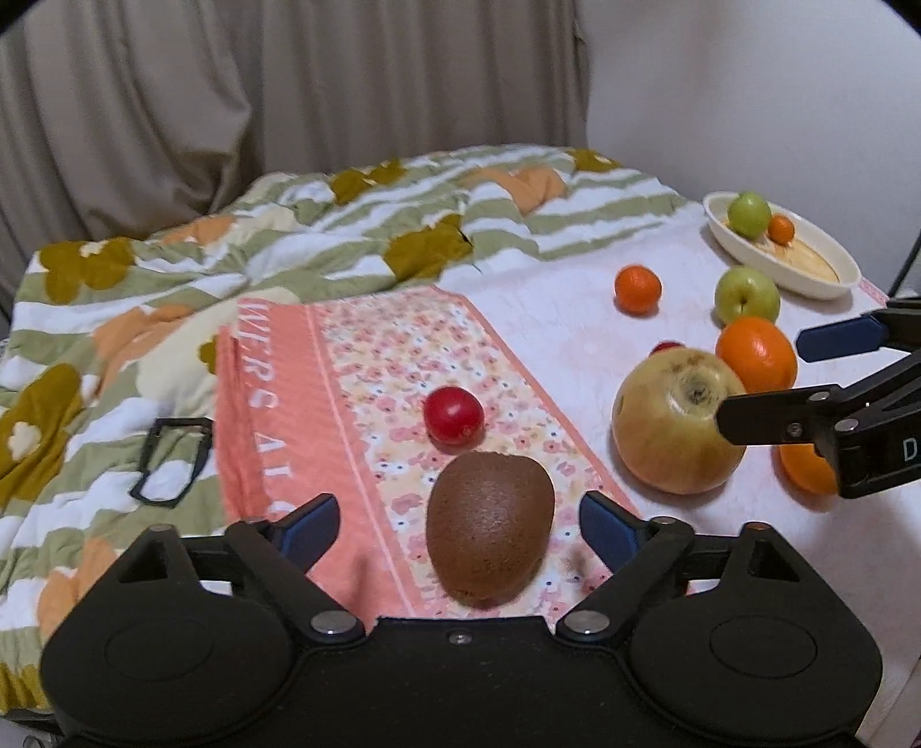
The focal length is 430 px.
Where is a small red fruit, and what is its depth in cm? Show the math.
Pixel: (454, 415)
Edge pixels: (423, 416), (484, 416)
Span in the image = 484 - 423 = 61 px
Actual span ~ 3.1 cm
Depth = focal length * actual span / span in the image = 430 * 3.1 / 61 = 21.9 cm
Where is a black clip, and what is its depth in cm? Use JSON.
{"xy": [170, 460], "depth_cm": 47.5}
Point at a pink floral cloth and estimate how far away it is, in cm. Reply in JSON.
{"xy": [368, 368], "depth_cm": 27.3}
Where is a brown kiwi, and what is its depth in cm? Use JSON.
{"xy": [490, 541], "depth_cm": 15.7}
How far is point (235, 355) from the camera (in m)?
0.26
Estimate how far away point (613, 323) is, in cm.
29.1
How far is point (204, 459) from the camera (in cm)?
46.5
